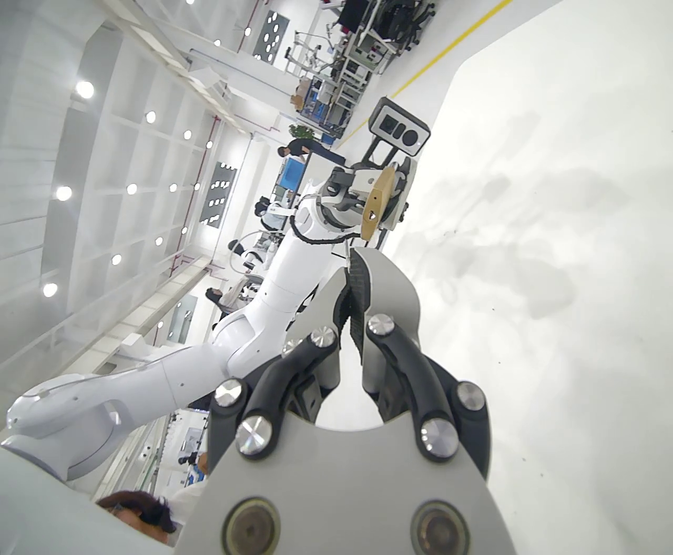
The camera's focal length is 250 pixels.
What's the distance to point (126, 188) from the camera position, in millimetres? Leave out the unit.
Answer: 3976
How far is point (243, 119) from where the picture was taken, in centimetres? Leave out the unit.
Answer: 576.7
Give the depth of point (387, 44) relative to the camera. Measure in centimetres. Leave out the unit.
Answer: 364.3
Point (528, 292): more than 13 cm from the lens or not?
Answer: Yes.
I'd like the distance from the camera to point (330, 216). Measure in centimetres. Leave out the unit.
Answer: 31.6
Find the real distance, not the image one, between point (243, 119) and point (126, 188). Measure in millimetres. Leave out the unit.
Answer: 3080
